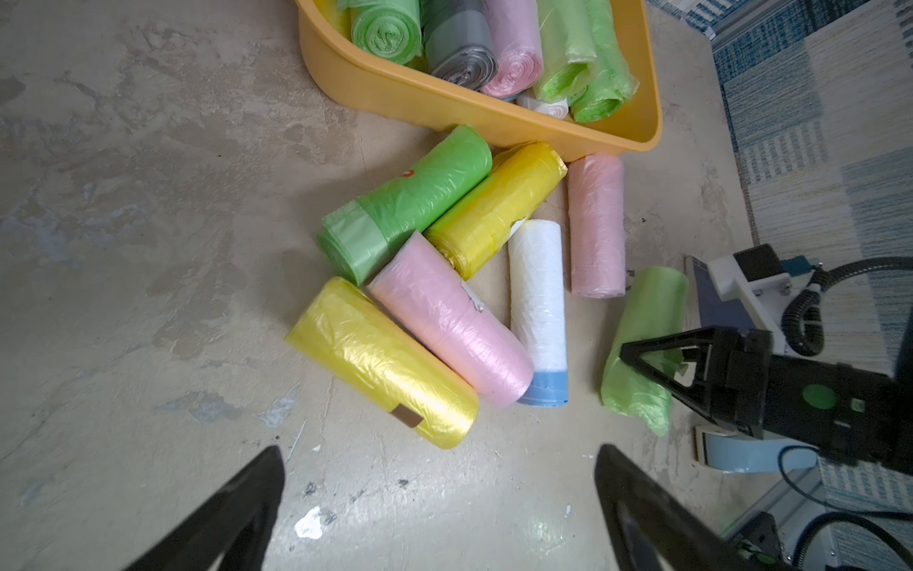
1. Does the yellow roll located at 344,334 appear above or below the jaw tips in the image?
The yellow roll located at 344,334 appears above the jaw tips in the image.
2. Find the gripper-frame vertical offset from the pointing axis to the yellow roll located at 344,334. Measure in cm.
Move 2.3 cm down.
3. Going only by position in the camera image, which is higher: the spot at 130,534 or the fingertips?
In the camera image, the fingertips appear higher than the spot at 130,534.
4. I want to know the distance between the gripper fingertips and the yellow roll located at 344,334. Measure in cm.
My estimate: 10.8 cm.
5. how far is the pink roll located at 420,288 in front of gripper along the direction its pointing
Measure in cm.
About 11.8 cm, forward only.
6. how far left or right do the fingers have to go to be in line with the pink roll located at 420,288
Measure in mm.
Best guess: 14 mm left.
